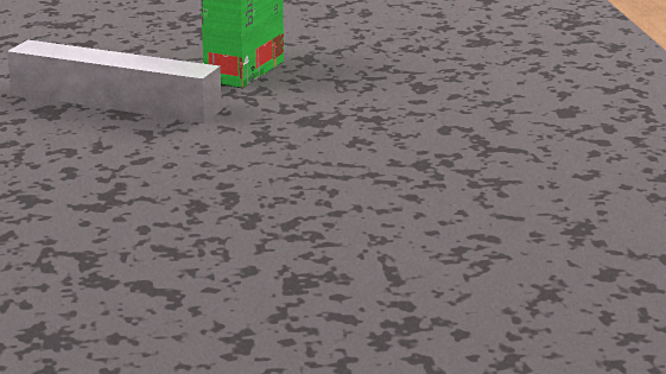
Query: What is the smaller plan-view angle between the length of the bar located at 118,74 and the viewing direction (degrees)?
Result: 68
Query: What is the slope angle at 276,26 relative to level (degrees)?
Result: 90
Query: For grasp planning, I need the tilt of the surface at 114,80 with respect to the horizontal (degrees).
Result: 90
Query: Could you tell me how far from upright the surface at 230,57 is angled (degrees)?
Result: 0
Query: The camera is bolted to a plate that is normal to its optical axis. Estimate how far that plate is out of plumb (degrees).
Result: 24
